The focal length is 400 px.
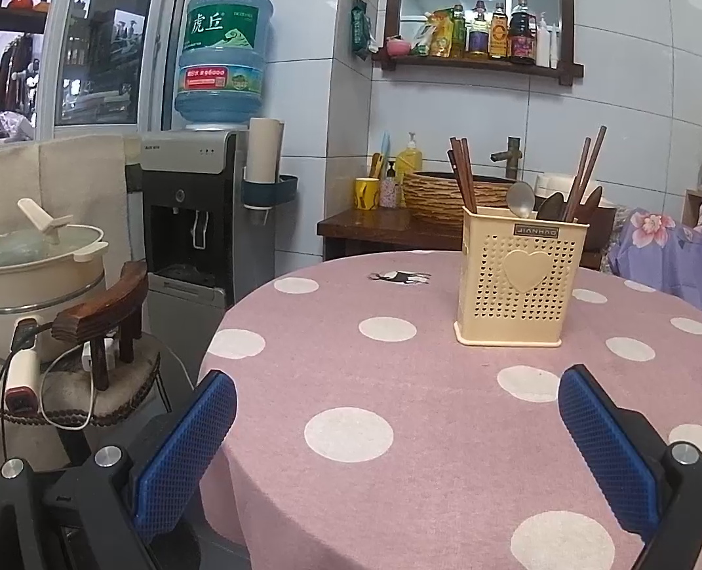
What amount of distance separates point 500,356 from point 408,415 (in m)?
0.16

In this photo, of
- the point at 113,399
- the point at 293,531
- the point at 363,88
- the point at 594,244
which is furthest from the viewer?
the point at 363,88

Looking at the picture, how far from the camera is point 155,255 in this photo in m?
1.10

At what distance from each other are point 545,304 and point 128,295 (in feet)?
1.84

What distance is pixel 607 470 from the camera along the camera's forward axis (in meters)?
0.07

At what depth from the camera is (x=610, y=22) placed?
103.0cm

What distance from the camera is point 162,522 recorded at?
0.230 feet

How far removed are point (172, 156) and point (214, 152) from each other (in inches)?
5.74

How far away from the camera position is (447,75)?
1.31m

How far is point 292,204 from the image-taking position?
1224 millimetres

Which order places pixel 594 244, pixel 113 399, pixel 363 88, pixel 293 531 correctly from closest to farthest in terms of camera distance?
pixel 293 531 < pixel 113 399 < pixel 594 244 < pixel 363 88

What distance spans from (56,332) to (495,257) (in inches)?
21.99

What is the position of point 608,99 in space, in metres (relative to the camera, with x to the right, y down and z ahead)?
(0.937, -0.677, 1.141)

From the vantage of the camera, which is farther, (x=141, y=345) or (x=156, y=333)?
(x=156, y=333)

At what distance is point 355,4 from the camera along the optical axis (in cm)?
108.8

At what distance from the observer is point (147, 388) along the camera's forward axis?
577 mm

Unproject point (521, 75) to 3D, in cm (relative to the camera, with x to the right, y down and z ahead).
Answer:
(60.8, -76.4, 122.4)

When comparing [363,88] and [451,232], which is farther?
[363,88]

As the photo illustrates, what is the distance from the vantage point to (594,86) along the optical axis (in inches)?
45.01

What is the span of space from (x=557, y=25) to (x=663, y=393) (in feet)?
4.59

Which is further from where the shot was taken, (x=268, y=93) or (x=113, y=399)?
(x=268, y=93)

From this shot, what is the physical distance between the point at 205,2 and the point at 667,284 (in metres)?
1.46

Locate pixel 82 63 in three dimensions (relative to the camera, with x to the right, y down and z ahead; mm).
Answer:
(-814, -616, 851)
